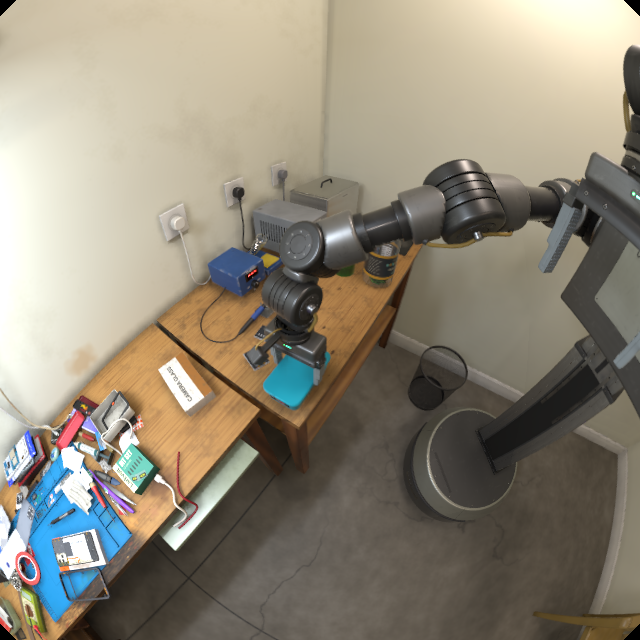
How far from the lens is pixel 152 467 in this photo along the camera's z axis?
410mm

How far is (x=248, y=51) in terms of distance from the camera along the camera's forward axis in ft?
1.603

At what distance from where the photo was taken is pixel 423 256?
1.164 metres

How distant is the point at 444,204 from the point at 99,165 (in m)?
0.683

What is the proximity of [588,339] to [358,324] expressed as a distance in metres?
0.685

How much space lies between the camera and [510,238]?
85.8 centimetres

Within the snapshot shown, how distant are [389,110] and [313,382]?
3.395 ft

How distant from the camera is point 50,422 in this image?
439 mm

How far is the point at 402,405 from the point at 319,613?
1149 mm

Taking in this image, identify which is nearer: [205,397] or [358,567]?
[205,397]

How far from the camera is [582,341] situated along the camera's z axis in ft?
1.628

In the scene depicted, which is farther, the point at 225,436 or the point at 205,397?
the point at 205,397

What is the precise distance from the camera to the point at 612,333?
11.13 inches

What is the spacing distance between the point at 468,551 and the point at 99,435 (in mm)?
1518

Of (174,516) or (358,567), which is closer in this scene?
(174,516)

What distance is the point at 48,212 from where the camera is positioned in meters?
0.315

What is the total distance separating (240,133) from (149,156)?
0.318 metres

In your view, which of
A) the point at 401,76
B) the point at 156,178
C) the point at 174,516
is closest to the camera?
the point at 174,516

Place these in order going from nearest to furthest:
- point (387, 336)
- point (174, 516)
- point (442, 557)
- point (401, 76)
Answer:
1. point (174, 516)
2. point (401, 76)
3. point (442, 557)
4. point (387, 336)

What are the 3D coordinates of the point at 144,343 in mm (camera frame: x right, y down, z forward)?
(-513, 69, 659)

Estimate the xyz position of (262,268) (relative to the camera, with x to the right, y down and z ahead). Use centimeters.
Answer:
(-17.9, -16.0, 80.5)

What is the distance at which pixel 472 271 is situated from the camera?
105.8 cm

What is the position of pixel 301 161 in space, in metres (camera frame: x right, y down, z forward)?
(-0.078, -0.672, 0.989)
